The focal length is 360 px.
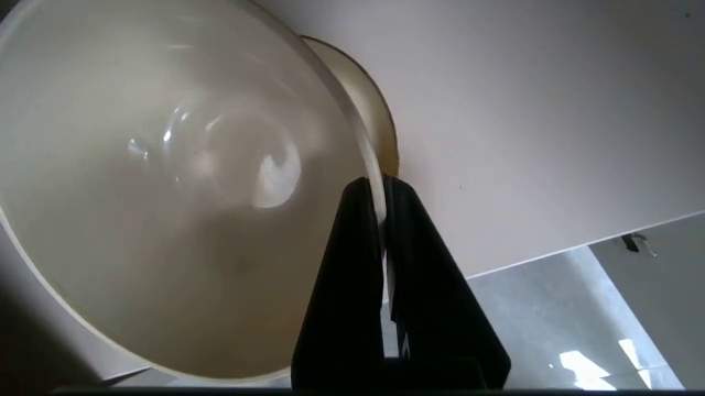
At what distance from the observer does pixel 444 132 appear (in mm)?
194

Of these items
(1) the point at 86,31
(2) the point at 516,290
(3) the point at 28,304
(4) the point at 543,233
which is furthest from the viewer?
(2) the point at 516,290

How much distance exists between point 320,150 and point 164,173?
79 mm

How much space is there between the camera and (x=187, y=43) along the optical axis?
144mm

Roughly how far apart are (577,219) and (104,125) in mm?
221

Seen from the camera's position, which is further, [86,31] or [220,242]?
[220,242]

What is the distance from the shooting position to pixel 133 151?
0.17m

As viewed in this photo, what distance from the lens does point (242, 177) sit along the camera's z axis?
0.596 ft

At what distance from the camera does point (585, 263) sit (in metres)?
0.53

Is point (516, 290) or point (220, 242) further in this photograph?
point (516, 290)

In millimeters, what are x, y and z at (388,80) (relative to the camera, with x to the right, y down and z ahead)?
(21, -65, 204)

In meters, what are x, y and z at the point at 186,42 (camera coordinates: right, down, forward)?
(-0.065, -0.062, 0.143)

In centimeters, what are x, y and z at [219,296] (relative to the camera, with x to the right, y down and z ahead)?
(-6.2, 4.7, 17.0)

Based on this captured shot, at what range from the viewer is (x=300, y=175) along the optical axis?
174 millimetres

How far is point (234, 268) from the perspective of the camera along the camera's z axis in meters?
0.18

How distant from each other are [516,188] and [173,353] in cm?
17.5

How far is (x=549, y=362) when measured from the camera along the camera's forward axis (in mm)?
534

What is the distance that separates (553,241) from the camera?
0.574 ft

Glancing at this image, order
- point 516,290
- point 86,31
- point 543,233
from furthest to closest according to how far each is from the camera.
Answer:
point 516,290 → point 543,233 → point 86,31

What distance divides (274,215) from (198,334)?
6.3 cm

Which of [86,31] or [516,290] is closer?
[86,31]

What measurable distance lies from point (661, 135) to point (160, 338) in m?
0.24

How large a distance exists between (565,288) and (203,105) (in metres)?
0.57
